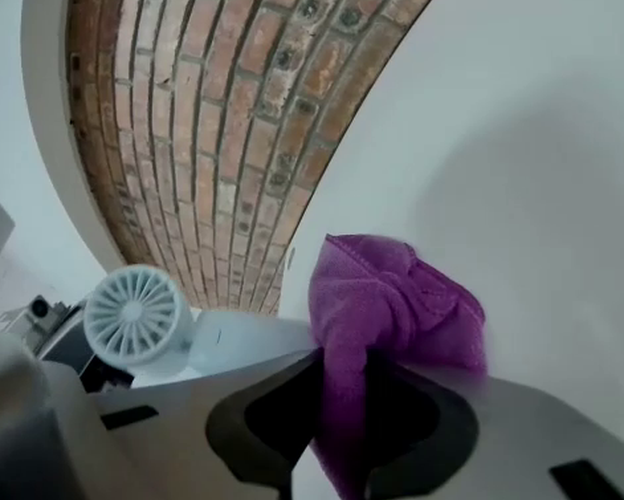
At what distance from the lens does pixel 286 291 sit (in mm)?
514

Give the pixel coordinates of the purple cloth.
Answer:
[386, 307]

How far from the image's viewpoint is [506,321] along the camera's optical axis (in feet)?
0.202

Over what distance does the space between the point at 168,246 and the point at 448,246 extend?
855 mm

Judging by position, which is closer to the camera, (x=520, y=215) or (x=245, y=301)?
(x=520, y=215)

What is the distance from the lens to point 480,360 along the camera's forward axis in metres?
0.079

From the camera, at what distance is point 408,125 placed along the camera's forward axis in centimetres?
16.5

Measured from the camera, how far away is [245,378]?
0.228 feet

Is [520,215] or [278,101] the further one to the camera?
[278,101]

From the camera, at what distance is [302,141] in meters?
0.384

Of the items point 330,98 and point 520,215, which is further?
point 330,98

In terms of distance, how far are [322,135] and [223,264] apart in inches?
23.77

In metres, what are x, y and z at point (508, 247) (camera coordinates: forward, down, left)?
(0.068, -0.001, -0.092)

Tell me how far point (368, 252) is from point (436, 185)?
0.233 ft

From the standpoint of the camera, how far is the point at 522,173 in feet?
0.203

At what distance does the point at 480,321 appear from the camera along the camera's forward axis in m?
0.085

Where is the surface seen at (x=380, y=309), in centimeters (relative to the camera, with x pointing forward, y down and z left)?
(9.9, 3.2, -3.6)

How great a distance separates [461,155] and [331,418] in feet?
0.589
